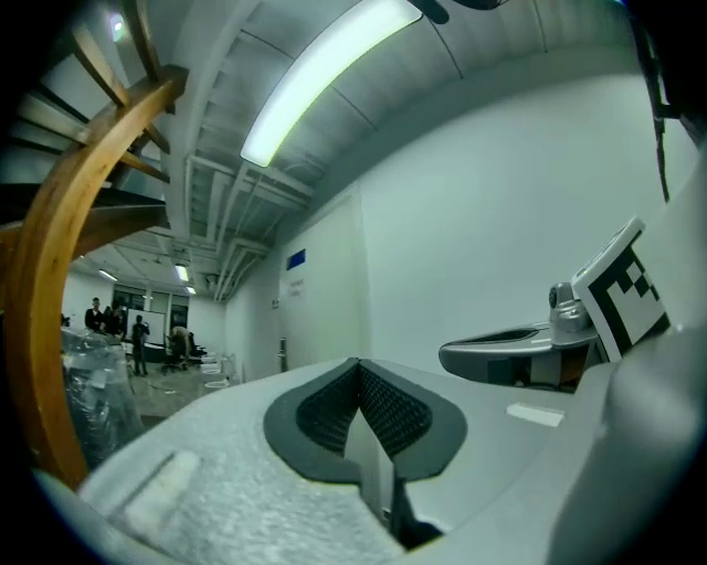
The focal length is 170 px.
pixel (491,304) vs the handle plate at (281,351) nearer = Pixel (491,304)
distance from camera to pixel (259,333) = 183 cm
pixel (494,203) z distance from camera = 45 cm
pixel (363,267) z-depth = 81 cm
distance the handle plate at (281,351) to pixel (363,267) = 98 cm
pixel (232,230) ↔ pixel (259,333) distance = 141 cm
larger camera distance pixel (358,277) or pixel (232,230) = Pixel (232,230)
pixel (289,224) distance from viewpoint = 161 cm
